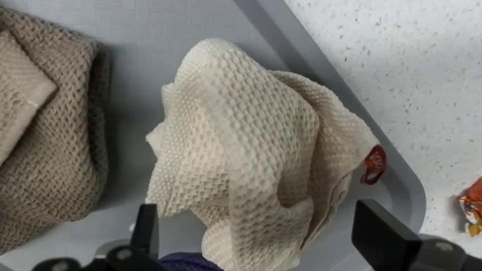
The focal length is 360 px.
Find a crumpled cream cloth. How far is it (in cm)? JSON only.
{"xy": [248, 145], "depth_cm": 18.4}
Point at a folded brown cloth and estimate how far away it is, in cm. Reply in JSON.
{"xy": [14, 139], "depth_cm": 20.2}
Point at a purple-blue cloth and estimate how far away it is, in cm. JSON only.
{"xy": [209, 269], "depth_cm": 28.7}
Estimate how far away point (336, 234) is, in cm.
31.7
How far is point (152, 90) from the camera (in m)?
0.253
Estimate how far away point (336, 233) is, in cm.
31.7
